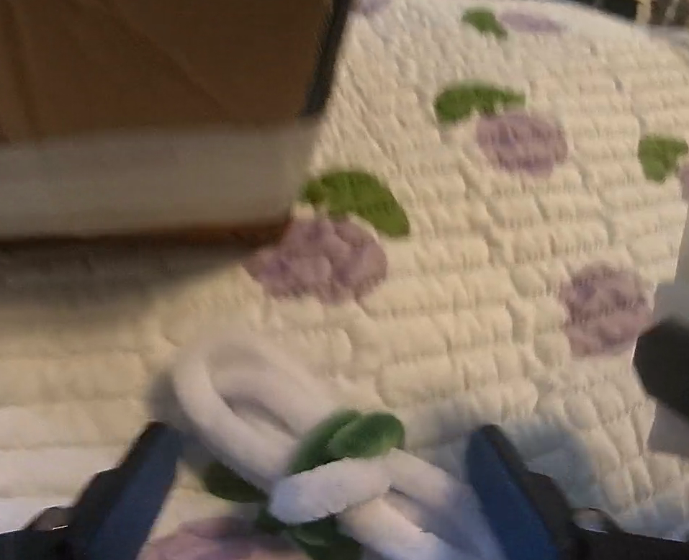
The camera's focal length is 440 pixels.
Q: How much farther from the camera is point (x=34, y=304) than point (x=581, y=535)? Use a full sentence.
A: Measured from the camera, point (x=34, y=304) sits behind point (x=581, y=535) by 2.3 in.
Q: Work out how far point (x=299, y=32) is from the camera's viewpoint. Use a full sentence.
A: By my estimate, point (x=299, y=32) is 3.0 in from the camera.
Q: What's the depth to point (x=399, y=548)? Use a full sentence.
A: The camera depth at point (x=399, y=548) is 3.5 in.
